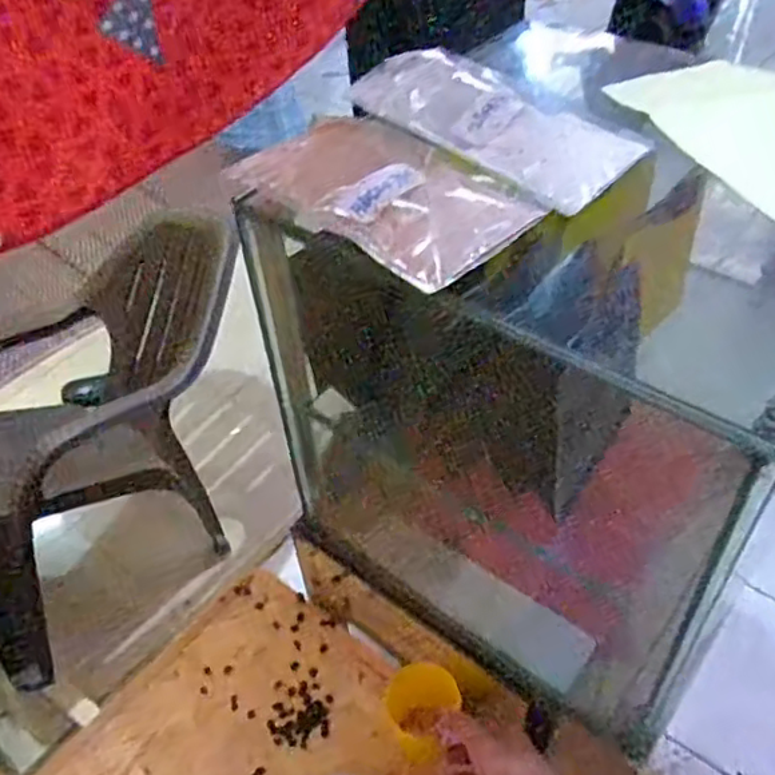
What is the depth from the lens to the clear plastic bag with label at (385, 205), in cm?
49.3
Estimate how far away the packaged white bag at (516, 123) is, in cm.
52.8
